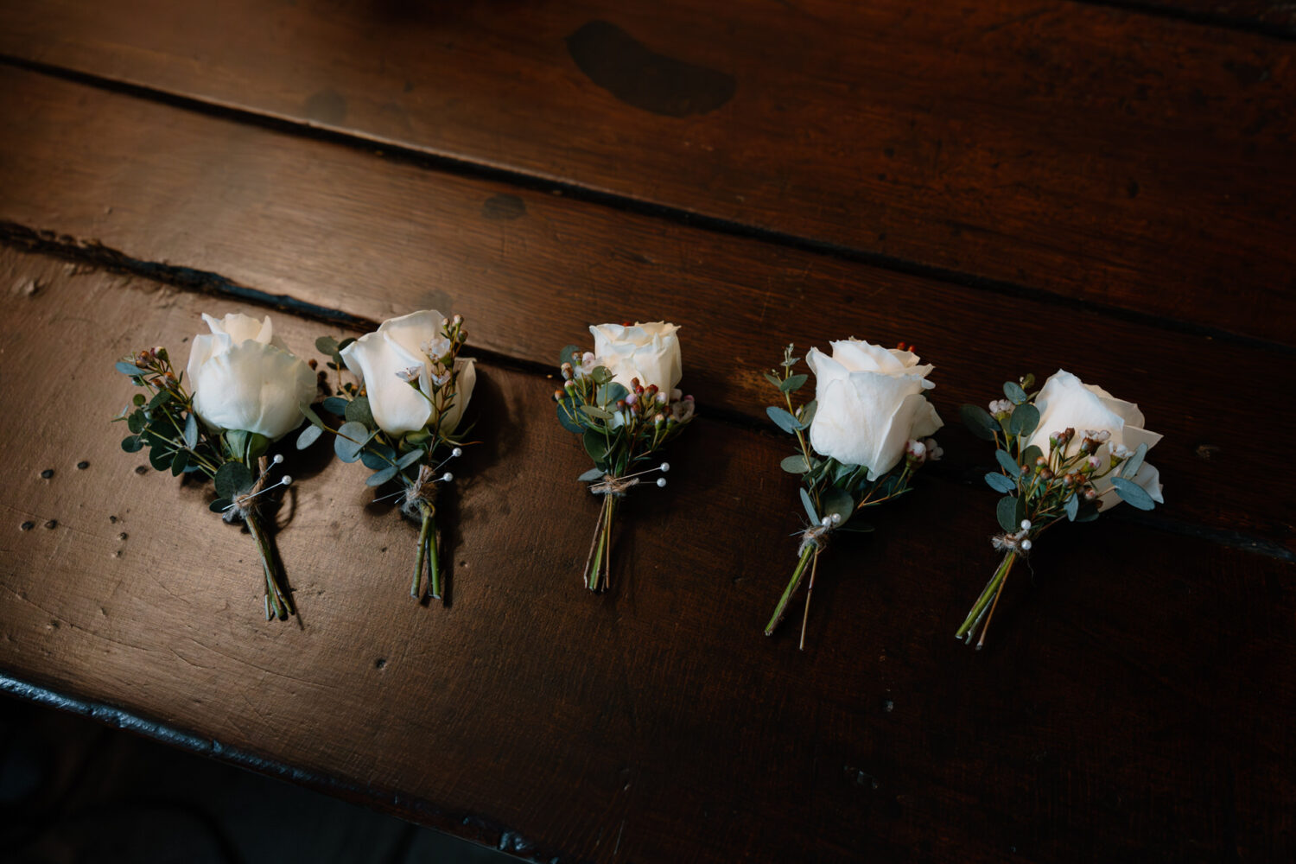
the white rose boutonniere at pixel (850, 441) real width ... 0.068 m
the white rose bloom at pixel (870, 404) width (real) ... 0.049 m
the green stem at pixel (270, 568) depth estimate ... 0.374 m
approx. length of the white rose boutonniere at pixel (850, 441) ... 0.119 m
